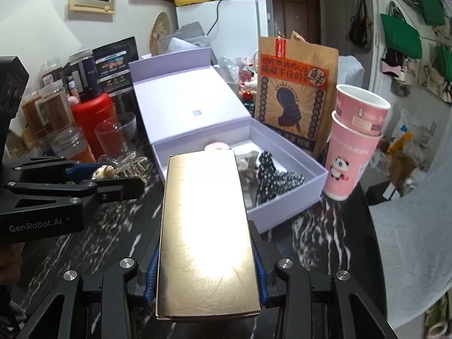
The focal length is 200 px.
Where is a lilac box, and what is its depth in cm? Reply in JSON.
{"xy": [190, 110], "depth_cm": 41.1}
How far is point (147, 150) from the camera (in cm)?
46.3
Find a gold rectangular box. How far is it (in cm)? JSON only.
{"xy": [206, 278], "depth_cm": 7.6}
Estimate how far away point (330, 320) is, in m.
0.050
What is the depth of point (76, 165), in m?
0.151
